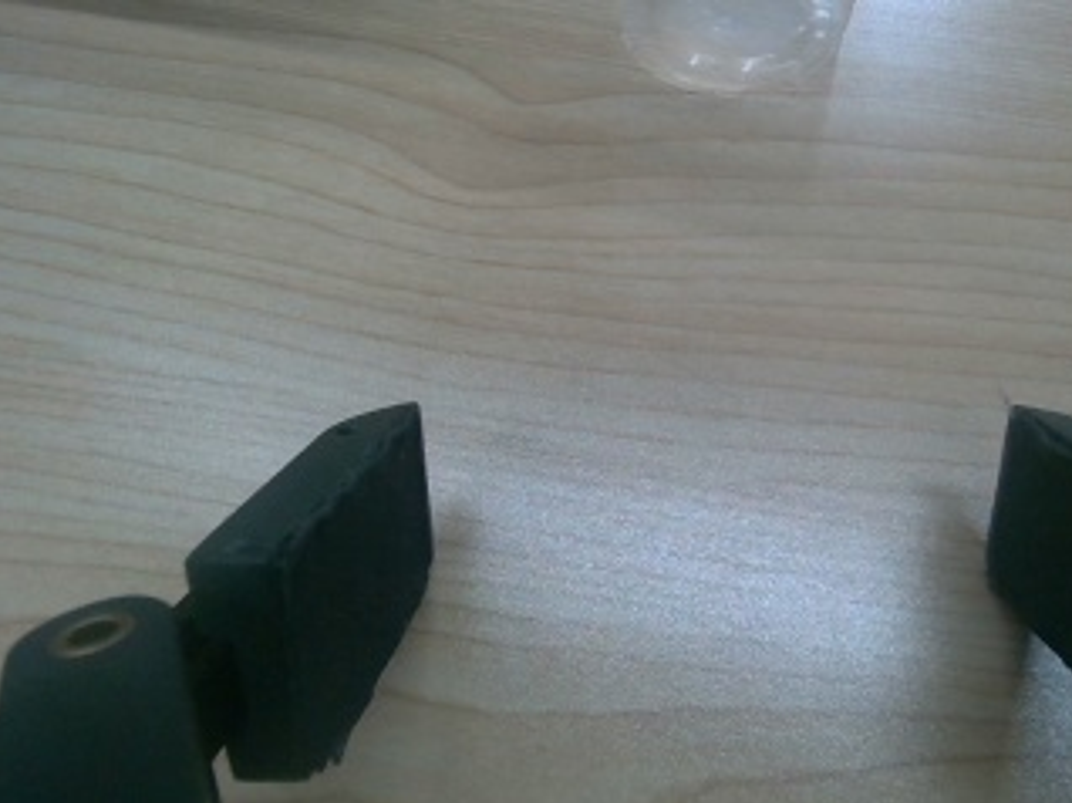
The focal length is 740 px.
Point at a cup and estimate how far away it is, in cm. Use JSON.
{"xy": [736, 38], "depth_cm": 15.7}
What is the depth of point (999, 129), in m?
0.14
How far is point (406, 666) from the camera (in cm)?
9.7
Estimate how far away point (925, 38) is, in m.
0.16
